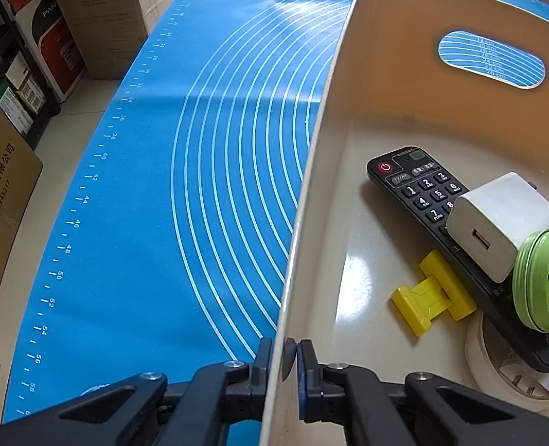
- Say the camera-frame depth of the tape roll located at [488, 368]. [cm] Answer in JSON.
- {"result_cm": 17.4}
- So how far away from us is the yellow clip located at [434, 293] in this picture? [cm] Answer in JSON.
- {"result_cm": 20.6}
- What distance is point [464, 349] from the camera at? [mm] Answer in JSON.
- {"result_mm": 198}
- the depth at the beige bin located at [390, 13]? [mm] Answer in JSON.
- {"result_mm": 208}
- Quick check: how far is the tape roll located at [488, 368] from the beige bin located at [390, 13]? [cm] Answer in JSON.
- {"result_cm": 21.7}
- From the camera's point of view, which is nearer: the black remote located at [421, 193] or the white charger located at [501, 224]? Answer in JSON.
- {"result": "white charger"}
